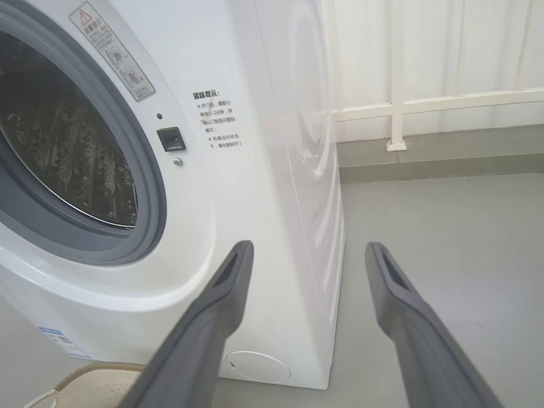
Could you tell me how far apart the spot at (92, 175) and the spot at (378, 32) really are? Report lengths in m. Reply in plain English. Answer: ~0.996 metres
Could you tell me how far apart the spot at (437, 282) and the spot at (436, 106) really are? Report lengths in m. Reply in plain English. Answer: ~0.723 metres
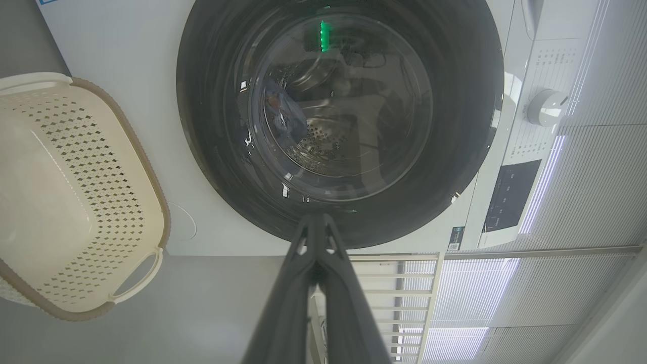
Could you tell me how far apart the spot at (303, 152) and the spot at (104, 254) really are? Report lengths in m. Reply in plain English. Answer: ~0.394 metres
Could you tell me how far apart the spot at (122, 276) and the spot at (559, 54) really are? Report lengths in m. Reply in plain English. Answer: ~0.748 metres
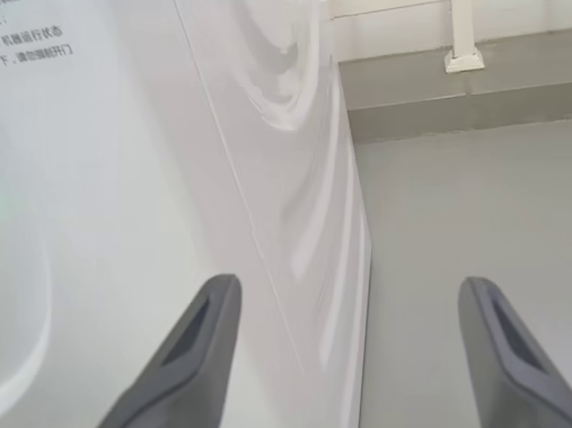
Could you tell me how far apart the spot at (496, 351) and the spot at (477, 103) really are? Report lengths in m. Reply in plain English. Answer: ~1.018 metres
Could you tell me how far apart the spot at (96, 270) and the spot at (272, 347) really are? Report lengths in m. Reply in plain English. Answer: ~0.105 metres
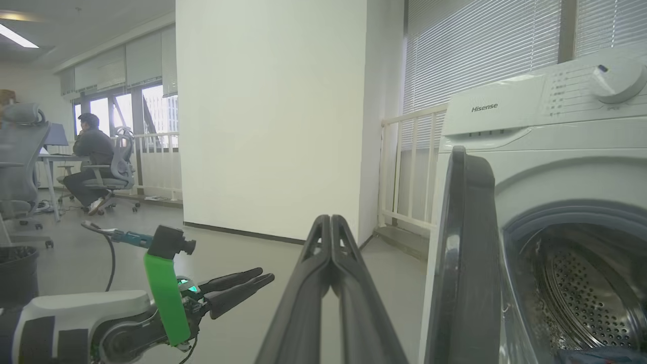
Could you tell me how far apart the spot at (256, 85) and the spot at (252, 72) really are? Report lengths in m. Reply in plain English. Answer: ~0.096 metres
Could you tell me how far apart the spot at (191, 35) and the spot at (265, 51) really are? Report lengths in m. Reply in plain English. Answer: ~0.738 metres
